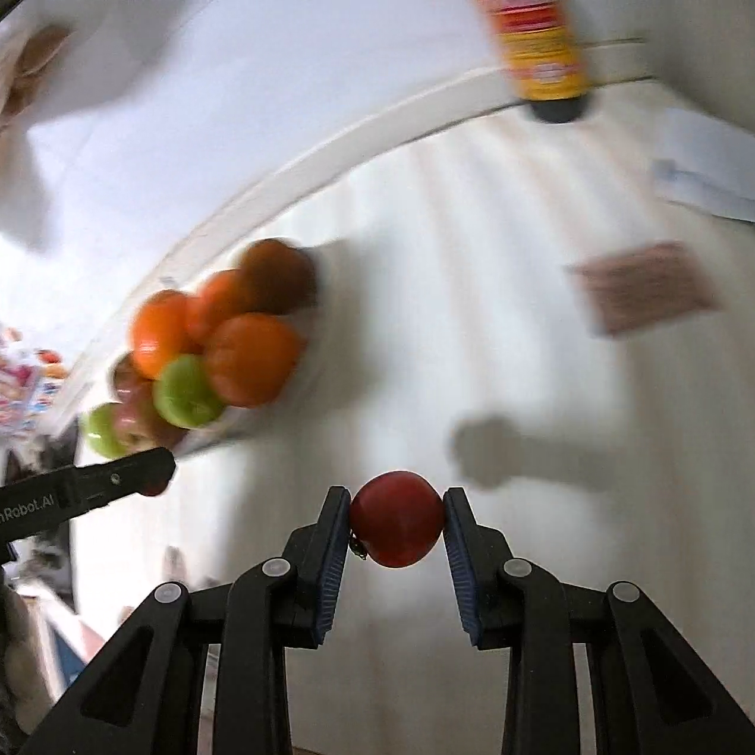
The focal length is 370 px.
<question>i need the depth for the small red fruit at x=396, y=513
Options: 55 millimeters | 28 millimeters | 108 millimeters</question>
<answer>108 millimeters</answer>
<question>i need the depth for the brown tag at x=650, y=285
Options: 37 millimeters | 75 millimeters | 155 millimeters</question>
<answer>155 millimeters</answer>
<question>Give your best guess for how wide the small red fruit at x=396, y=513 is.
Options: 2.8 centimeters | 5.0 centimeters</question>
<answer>2.8 centimeters</answer>
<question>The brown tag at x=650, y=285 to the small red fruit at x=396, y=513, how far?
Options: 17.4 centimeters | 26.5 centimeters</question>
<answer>17.4 centimeters</answer>
